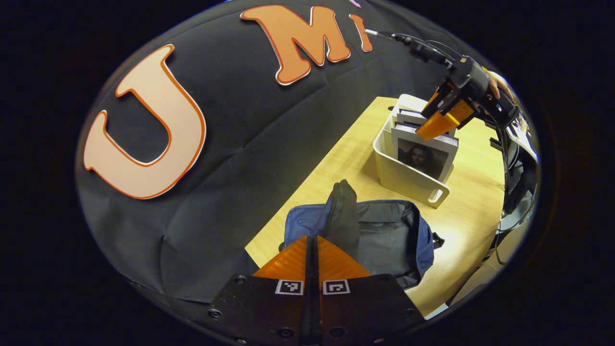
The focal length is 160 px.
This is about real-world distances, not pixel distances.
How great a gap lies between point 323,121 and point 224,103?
0.356 meters

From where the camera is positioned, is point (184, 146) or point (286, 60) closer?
point (184, 146)

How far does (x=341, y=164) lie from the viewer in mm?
598

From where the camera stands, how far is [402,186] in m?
0.396

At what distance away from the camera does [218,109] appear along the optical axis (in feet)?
0.737

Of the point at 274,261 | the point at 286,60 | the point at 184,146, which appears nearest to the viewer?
the point at 274,261

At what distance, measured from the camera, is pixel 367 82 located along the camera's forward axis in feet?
1.977

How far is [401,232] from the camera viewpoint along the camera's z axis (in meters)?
0.314

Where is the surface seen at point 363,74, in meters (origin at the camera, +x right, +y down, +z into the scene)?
(0.262, -0.535, 0.534)

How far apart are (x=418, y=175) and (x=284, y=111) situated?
378 millimetres

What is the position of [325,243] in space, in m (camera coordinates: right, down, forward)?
(0.016, 0.067, 0.121)

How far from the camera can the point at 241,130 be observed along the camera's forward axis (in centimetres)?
29.1

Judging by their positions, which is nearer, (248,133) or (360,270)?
(360,270)

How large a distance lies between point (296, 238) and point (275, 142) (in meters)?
0.292

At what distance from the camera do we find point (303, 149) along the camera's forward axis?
0.501 meters

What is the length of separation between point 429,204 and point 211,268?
747 mm

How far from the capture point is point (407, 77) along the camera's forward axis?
2.348 feet

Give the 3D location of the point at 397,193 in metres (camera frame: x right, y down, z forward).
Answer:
(0.297, 0.068, 0.444)

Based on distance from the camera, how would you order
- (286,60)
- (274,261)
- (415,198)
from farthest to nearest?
(415,198) → (286,60) → (274,261)

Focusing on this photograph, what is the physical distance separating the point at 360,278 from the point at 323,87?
50.8 cm

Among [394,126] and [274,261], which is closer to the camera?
[274,261]

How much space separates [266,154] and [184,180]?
0.714 feet

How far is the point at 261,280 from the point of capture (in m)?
0.062
